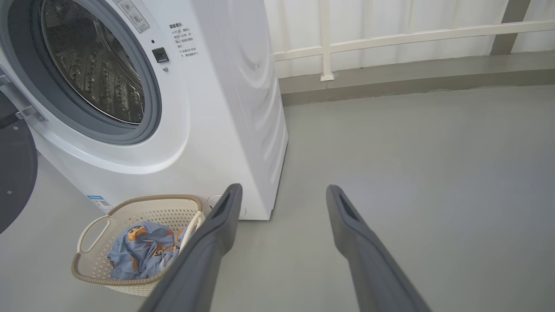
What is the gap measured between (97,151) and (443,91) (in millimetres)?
1294

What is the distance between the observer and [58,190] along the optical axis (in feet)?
3.067

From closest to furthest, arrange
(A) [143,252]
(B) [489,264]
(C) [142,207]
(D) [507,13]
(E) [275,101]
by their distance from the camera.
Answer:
(B) [489,264] < (A) [143,252] < (C) [142,207] < (E) [275,101] < (D) [507,13]

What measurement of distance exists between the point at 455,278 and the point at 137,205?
0.742 meters

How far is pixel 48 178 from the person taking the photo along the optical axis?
3.435 feet

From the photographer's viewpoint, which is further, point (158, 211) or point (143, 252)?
point (158, 211)

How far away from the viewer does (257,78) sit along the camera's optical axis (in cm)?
51.1

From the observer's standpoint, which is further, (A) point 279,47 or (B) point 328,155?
(A) point 279,47

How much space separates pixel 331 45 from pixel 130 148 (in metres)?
0.944

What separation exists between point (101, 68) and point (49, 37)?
0.120 metres

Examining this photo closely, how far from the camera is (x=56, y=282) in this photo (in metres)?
0.546

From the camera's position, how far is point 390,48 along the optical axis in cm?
106.5

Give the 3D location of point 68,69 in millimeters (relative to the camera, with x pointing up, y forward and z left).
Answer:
(205, 479, 492)

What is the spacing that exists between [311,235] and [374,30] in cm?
97.0

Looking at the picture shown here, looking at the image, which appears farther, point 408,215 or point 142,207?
point 142,207

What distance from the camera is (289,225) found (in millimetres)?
552

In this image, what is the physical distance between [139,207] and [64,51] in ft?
1.360

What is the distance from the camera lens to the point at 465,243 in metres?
0.423

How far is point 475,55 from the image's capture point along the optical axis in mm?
996

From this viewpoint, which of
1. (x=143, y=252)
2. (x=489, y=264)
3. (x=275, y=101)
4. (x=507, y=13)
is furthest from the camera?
(x=507, y=13)

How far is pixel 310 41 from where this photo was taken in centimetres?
103.9

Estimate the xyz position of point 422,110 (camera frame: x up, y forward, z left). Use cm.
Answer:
(18.2, 84.6, -58.7)

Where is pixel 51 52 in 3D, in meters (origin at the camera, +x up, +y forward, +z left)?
(0.227, 0.438, 0.497)
